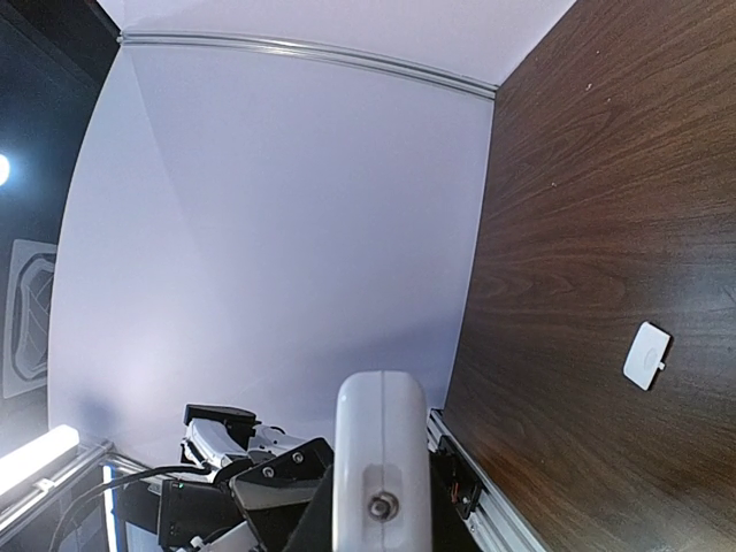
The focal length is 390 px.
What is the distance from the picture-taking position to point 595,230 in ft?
1.213

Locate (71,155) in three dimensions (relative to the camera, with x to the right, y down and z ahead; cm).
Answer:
(-204.3, -79.8, 201.3)

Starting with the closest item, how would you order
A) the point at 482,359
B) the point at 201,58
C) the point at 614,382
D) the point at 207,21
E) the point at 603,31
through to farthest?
the point at 614,382, the point at 603,31, the point at 482,359, the point at 207,21, the point at 201,58

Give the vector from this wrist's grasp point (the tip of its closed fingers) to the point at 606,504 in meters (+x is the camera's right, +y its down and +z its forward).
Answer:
(0.199, 0.143, 0.161)

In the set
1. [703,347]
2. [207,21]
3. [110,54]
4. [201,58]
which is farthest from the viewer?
[110,54]

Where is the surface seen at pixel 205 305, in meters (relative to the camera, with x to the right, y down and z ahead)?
(-0.345, 0.065, 0.751)

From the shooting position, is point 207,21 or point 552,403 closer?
point 552,403

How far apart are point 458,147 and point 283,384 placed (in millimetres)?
619

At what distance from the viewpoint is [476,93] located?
0.806m

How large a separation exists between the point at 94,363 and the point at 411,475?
0.940m

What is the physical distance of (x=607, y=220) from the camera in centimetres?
35.0

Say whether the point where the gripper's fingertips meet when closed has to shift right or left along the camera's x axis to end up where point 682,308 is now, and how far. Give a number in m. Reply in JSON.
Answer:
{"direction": "right", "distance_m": 0.235}

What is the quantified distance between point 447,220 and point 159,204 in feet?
2.028

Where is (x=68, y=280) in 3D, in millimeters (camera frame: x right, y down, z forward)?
(-711, 15, 719)

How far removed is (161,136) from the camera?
748mm

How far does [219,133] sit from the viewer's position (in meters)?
0.759

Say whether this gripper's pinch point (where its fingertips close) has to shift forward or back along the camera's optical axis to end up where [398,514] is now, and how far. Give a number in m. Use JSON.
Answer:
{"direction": "back", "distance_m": 0.036}

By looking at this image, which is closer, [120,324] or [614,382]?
[614,382]

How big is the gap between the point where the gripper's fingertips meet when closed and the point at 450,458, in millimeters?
557

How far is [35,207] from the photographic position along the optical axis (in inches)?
66.74

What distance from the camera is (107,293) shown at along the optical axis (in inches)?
28.72

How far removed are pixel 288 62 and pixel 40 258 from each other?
2.082 meters

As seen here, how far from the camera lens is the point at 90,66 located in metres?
2.008

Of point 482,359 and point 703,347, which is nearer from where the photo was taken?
point 703,347

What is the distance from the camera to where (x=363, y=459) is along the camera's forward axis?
0.062 m

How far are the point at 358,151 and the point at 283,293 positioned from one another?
0.329 metres

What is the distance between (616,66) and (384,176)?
1.687ft
